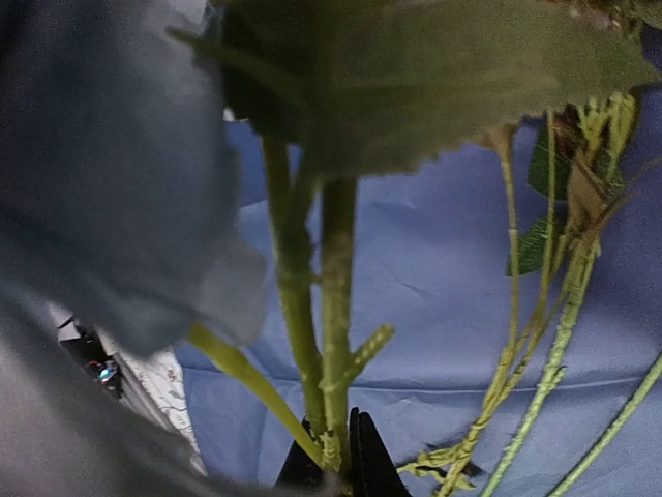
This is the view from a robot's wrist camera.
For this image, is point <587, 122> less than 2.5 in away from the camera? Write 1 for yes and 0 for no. 0
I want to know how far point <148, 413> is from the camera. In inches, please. 15.0
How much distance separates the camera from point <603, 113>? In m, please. 0.106
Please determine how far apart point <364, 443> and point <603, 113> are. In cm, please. 14.6
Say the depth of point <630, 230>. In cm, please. 11.6
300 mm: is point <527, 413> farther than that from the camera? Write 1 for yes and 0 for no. 0
